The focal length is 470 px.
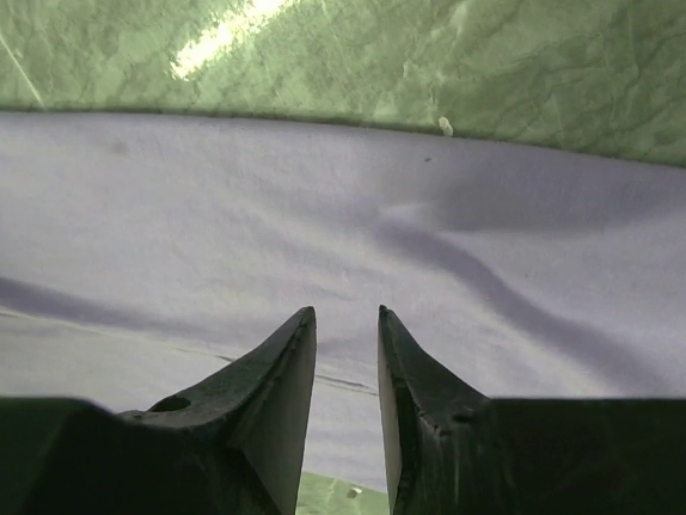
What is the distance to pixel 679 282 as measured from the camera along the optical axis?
153mm

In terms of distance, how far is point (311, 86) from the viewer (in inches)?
5.90

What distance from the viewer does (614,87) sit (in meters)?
0.124

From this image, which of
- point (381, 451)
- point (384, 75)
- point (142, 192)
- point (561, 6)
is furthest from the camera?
point (381, 451)

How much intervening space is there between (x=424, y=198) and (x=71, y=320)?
23.3 cm

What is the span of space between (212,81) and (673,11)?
0.133 metres

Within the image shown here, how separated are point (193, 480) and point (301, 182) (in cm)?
13.1

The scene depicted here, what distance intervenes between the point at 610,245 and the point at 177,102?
0.157 m

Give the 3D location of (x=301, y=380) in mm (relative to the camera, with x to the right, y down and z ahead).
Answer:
(-10, 32, 121)

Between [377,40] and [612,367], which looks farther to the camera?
[612,367]

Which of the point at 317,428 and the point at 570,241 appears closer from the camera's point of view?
the point at 570,241

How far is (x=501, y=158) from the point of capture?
0.145 metres

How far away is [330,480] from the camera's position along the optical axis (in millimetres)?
320

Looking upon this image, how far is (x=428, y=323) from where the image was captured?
199mm

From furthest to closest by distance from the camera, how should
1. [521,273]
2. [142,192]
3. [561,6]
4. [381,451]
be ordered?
[381,451], [142,192], [521,273], [561,6]

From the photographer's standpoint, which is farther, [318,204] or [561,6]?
[318,204]

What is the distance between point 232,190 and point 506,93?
0.106 m

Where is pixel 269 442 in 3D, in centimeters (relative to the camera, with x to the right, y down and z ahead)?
(-1.3, 3.3, 8.3)

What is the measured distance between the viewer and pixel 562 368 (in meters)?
0.192

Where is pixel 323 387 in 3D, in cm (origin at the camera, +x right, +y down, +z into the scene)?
(-1.0, 7.0, 25.1)

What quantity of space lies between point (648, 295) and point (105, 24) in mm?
207

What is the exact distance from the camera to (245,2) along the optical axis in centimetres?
14.0

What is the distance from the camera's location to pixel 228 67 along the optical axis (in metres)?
0.154
